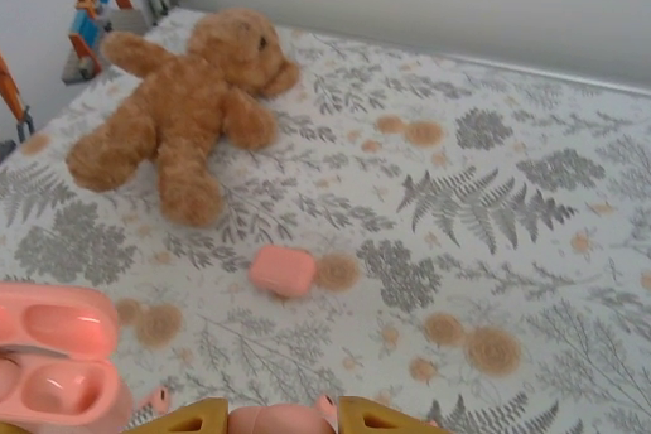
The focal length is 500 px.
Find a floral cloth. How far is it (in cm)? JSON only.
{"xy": [487, 213], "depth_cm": 46.4}
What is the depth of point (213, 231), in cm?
52.1
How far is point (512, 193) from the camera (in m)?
0.471
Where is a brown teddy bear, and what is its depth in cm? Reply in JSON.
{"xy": [196, 96], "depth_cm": 54.9}
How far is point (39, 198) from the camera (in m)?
0.608
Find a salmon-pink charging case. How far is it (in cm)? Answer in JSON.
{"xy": [30, 367], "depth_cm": 15.2}
